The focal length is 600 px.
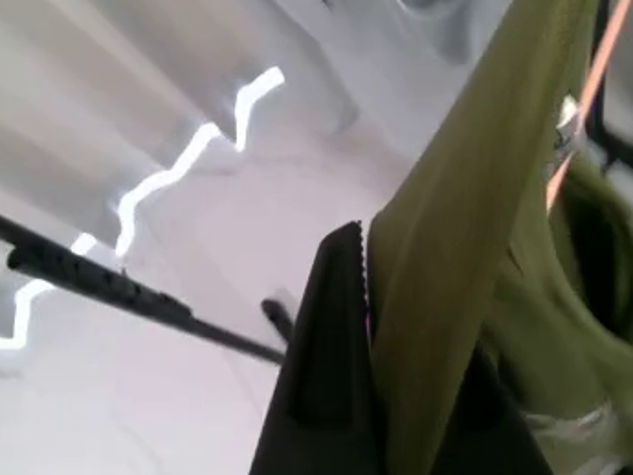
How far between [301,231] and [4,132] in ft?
2.14

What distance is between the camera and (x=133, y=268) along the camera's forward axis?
4.918 ft

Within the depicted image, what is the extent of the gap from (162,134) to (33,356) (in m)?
0.66

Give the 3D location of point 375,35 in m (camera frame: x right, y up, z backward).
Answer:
(0.057, 0.196, -0.588)

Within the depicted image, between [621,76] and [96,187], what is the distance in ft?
3.94

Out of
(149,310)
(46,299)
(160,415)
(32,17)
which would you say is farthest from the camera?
(46,299)

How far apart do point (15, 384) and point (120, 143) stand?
677 mm

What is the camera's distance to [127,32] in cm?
121.4

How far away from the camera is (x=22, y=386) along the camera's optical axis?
149.3 centimetres

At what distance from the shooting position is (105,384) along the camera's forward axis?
1.40m

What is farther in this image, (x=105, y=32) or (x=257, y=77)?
(x=257, y=77)

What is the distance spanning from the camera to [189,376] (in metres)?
1.32

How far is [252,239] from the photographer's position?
4.591ft

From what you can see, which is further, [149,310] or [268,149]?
[268,149]

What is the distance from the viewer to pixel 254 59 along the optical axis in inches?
57.52

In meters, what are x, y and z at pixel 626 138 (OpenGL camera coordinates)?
(0.591, 0.188, -1.135)

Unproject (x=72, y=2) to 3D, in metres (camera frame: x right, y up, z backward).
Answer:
(-0.451, 0.435, -1.112)

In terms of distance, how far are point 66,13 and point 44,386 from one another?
2.909 ft

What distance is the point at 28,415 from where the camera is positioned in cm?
145.3

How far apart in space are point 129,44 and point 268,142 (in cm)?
39.8

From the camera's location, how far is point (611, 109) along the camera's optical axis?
46.15 inches

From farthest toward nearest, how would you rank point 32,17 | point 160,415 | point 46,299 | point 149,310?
point 46,299
point 160,415
point 32,17
point 149,310
